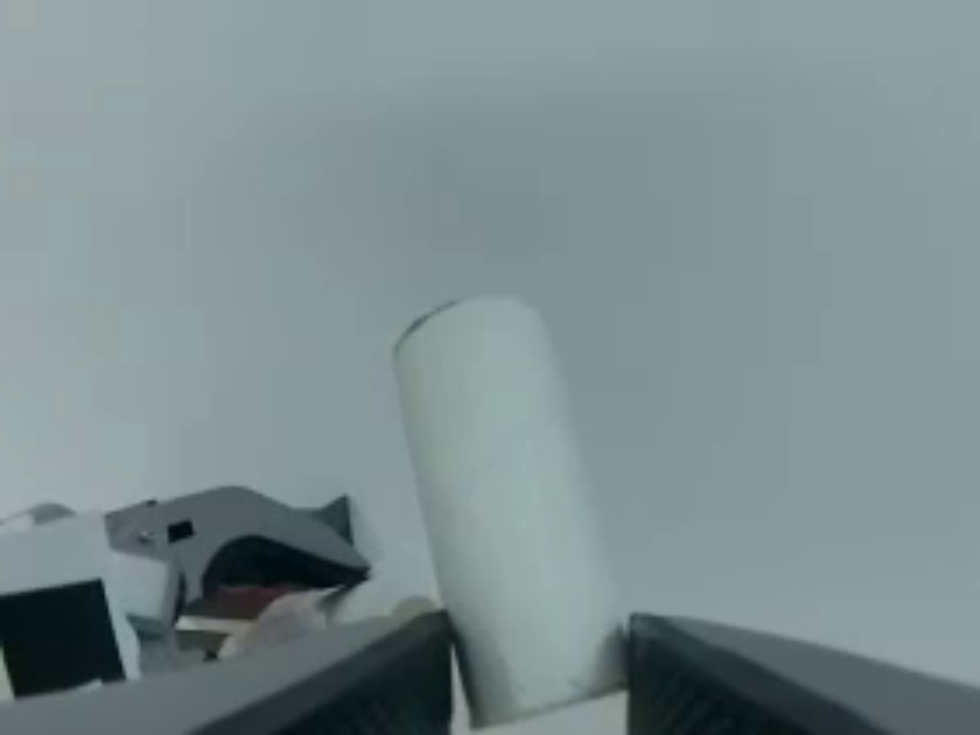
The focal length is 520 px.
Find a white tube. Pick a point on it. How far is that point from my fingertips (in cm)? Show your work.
Where the fingertips would meet: pixel (504, 601), depth ≈ 10.7 cm
White tube: pixel (509, 484), depth ≈ 11.3 cm
Forward = object depth - fingertip depth = 11.3 - 10.7 = 0.6 cm
Right of the fingertips ≈ 0.1 cm
Down from the fingertips ≈ -2.5 cm
Straight-line distance = √(forward² + right² + down²) = √(0.6² + 0.1² + (-2.5)²) = 2.6 cm
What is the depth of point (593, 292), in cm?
34.1
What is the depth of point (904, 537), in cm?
32.5
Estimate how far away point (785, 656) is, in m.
0.077
